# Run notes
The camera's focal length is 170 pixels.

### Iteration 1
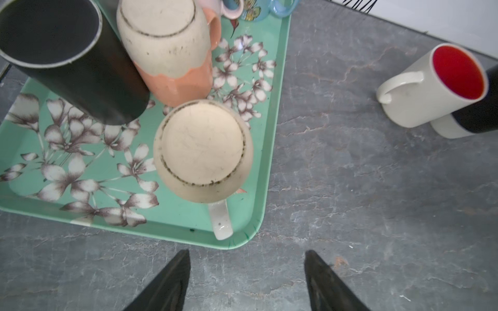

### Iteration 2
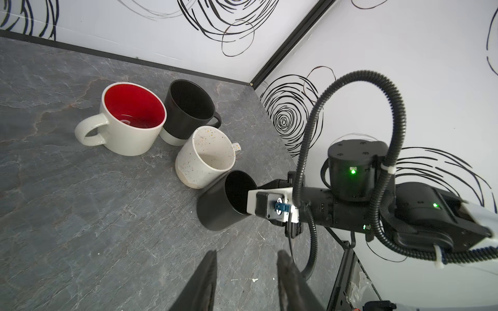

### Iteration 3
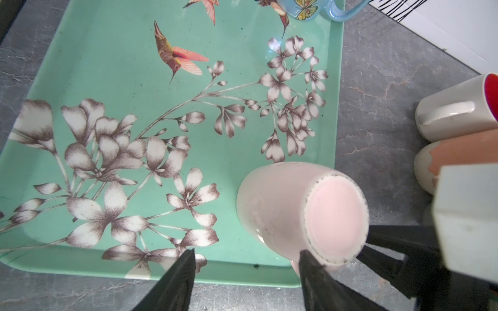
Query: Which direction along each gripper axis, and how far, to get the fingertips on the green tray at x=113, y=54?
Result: 13.5 centimeters to the left, 9.7 centimeters up and 14.4 centimeters forward.
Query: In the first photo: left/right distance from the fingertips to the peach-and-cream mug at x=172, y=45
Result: Should be 6.6 centimeters to the left.
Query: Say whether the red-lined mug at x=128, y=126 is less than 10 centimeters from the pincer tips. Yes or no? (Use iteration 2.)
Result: No
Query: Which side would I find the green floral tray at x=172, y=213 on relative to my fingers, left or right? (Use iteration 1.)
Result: Left, that's it.
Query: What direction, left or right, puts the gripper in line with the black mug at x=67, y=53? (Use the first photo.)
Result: Left!
